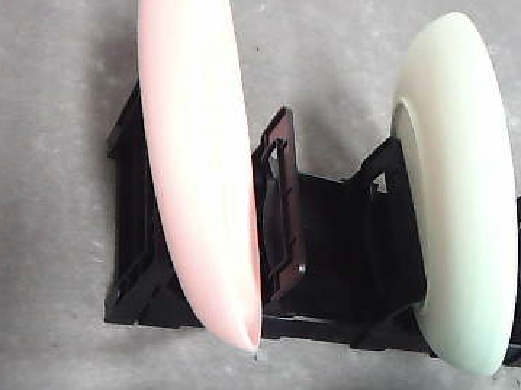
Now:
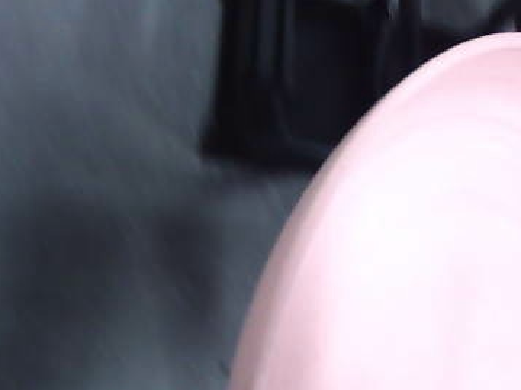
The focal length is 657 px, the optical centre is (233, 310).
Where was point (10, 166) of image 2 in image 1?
out of view
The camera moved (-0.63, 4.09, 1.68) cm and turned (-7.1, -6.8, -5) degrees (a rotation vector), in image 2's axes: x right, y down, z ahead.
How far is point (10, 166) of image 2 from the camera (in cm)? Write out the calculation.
Match in image 1: out of view, so can't triangulate
Depth ≈ 31.0 cm
